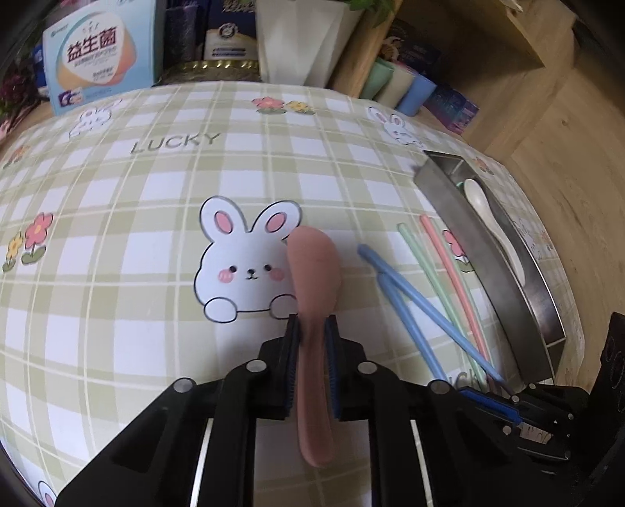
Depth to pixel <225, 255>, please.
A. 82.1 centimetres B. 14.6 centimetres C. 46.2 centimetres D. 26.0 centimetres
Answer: B. 14.6 centimetres
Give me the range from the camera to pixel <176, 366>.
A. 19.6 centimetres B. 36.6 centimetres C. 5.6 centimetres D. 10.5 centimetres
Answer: D. 10.5 centimetres
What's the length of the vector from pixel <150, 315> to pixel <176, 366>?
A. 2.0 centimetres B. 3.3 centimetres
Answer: B. 3.3 centimetres
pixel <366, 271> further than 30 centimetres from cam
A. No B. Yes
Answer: A. No
